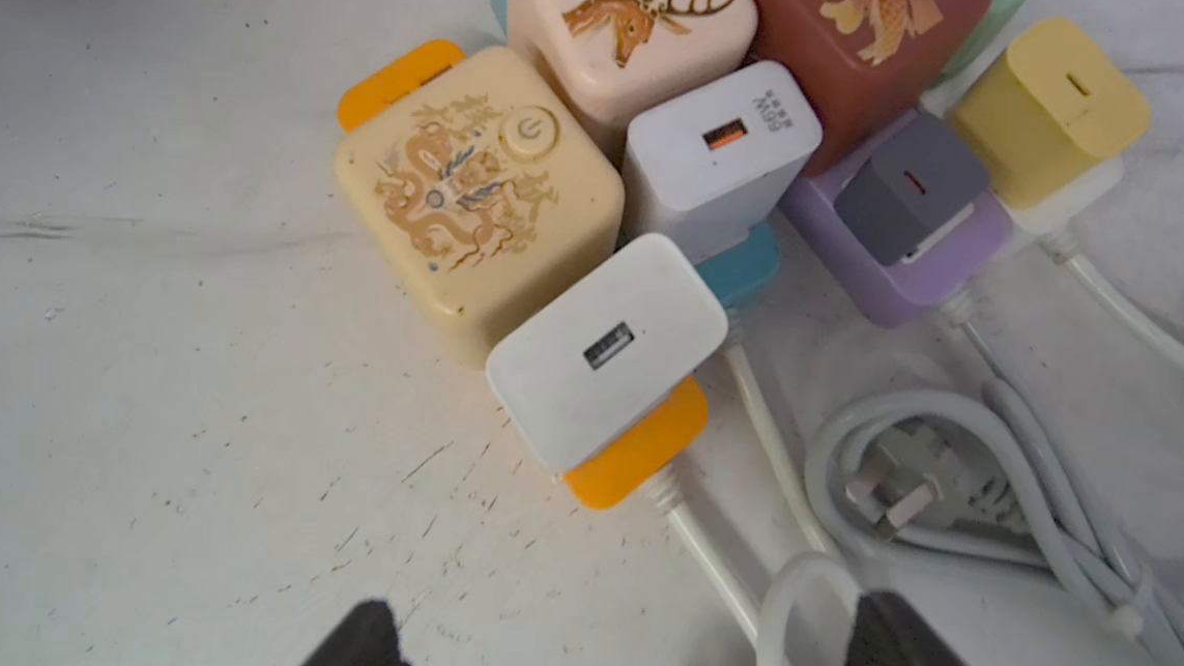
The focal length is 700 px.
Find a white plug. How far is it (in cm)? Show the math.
Pixel: (594, 362)
Opposite edges: (515, 424), (702, 281)
Size in pixels = sqrt((702 - 515)^2 + (424 - 281)^2) = 235 px
Real size ≈ 5.4 cm
Depth = focal length * real size / size in pixels = 700 * 5.4 / 235 = 16.1 cm
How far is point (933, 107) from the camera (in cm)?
24.9
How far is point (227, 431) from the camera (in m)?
0.237
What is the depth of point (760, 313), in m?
0.258
